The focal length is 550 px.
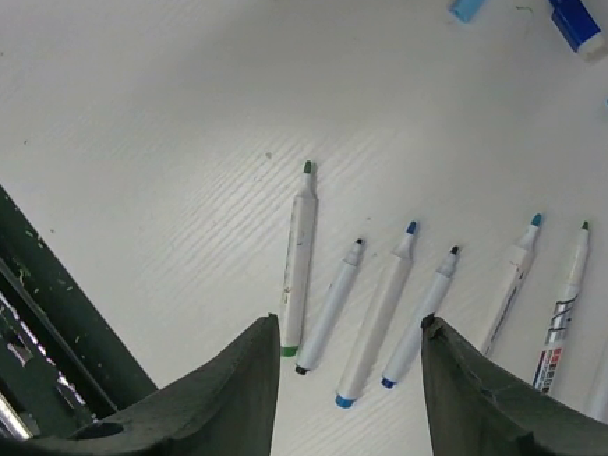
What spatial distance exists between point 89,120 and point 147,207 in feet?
0.219

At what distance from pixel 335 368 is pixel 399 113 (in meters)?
0.149

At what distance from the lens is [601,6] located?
269 mm

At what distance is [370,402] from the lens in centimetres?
30.5

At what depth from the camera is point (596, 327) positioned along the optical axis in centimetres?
26.9

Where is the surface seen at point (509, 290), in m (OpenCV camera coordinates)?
(0.109, 0.033, 0.277)

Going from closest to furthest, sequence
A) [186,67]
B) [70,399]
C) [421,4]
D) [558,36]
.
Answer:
[558,36], [421,4], [186,67], [70,399]

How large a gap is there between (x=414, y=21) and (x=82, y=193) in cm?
22.7

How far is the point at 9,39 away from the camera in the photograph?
37.4 cm

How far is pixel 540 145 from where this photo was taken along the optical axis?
27.8 cm

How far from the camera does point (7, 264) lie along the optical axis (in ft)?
1.302

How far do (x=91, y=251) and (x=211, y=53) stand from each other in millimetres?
145

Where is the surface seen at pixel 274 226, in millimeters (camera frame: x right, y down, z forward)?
(-17, 0, 322)

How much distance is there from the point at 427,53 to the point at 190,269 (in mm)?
186

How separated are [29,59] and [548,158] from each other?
0.323 m

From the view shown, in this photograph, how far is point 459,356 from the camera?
0.348 feet

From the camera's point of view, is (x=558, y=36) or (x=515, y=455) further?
(x=558, y=36)

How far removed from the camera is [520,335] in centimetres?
28.0

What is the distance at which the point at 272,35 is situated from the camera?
32.1 cm

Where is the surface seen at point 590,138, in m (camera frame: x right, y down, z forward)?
(0.148, -0.046, 0.271)

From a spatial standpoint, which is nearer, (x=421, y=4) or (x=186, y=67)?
(x=421, y=4)

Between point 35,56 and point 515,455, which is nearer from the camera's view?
point 515,455

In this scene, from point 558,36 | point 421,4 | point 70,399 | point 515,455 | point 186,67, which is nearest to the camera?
point 515,455
